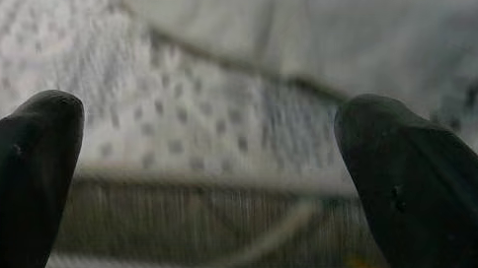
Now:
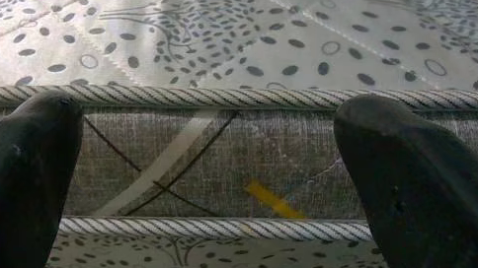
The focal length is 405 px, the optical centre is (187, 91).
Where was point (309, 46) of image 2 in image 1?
hidden
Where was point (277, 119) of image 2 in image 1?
hidden
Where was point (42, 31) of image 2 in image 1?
[157, 105]
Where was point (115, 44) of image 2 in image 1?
[223, 123]
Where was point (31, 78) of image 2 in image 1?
[155, 156]
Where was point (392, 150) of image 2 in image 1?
on the gripper
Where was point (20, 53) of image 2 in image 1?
[141, 129]
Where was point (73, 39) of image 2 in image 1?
[185, 116]
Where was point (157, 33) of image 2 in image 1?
[259, 112]
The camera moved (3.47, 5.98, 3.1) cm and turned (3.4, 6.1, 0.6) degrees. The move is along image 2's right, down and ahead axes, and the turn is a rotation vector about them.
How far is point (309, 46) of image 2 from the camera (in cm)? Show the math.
In image 1: hidden, so can't triangulate
Estimated depth ~ 21.0 cm
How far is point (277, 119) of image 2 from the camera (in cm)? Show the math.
In image 1: hidden, so can't triangulate
Estimated depth ~ 18.5 cm
